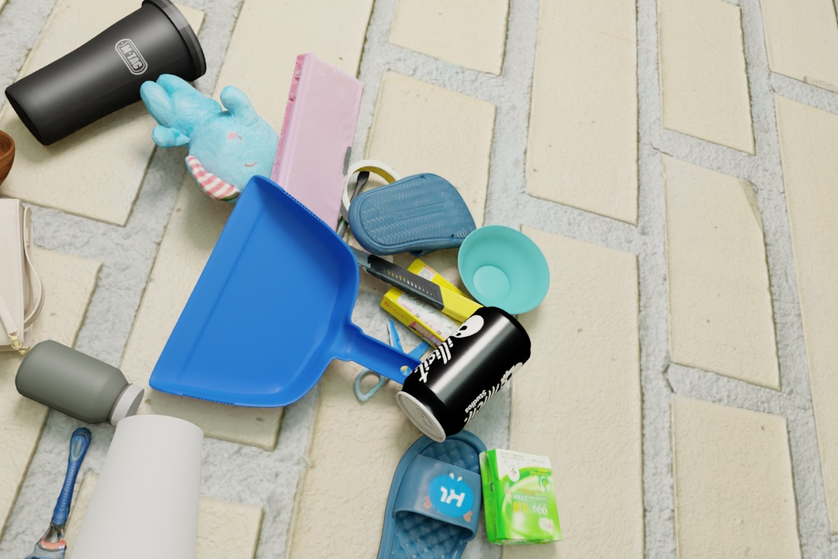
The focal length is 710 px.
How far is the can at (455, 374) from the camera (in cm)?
77.6
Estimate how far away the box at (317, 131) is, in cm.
84.0
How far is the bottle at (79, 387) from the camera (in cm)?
69.9
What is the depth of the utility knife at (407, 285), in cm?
83.6
